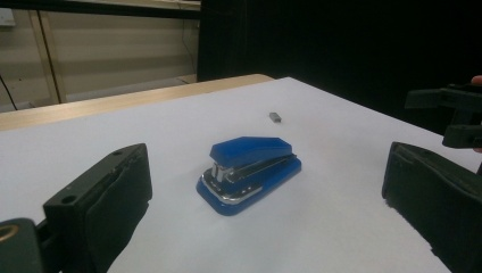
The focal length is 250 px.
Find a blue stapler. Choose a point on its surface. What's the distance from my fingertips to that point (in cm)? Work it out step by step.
Where the fingertips would meet: at (262, 152), depth ≈ 11.4 cm
Blue stapler: at (256, 162), depth ≈ 26.5 cm
Ahead = object depth − fingertip depth = 26.5 − 11.4 = 15.1 cm
Right of the fingertips ≈ 0.7 cm
Down from the fingertips ≈ 2.0 cm
Straight-line distance = √(ahead² + right² + down²) = √(15.1² + 0.7² + 2.0²) = 15.2 cm
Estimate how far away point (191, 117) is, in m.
0.398
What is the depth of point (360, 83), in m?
0.844
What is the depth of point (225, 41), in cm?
131.5
